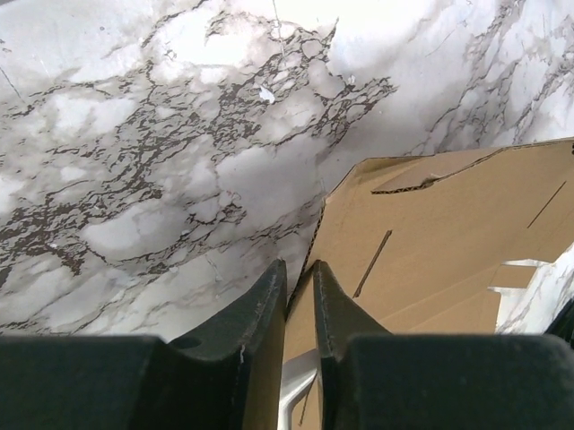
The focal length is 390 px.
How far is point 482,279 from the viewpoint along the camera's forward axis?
0.33 m

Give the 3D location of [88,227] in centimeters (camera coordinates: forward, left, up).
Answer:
(15.6, 7.6, -0.5)

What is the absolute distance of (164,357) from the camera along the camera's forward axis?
39 mm

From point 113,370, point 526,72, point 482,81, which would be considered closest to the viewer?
point 113,370

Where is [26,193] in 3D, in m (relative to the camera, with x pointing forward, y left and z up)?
(0.143, 0.091, 0.008)

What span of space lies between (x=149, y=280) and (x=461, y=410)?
0.532 ft

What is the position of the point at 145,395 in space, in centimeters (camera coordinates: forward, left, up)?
(3.5, 1.2, -1.6)

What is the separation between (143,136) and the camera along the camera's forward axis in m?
0.16

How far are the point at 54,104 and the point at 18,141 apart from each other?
0.02 meters

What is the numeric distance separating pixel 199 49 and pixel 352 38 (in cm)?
8.7

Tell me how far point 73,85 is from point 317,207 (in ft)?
0.41

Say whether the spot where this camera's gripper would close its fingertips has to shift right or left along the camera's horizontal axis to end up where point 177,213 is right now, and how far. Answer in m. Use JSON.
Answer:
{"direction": "left", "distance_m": 0.053}

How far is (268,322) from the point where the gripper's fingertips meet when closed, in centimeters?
6.0

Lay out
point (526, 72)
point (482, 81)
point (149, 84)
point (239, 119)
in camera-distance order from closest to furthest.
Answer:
point (149, 84) < point (239, 119) < point (482, 81) < point (526, 72)

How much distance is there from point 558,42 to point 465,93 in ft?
0.51

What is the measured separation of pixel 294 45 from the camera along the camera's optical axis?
189 mm

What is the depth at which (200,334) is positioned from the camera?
80mm

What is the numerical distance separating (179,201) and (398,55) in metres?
0.15

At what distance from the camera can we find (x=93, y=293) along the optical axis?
0.16 meters

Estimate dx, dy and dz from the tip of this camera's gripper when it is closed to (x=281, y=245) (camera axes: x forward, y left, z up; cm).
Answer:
(6.0, 0.8, 0.4)

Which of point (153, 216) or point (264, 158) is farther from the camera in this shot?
point (264, 158)

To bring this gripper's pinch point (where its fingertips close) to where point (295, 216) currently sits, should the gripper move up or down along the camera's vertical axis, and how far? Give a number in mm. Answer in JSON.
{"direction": "up", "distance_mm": 20}

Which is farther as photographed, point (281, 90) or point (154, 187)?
point (281, 90)

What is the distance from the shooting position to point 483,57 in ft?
0.91

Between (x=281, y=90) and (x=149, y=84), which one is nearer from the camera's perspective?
(x=149, y=84)

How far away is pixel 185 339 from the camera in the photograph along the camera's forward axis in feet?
0.26

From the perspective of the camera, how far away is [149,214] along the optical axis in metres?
0.17
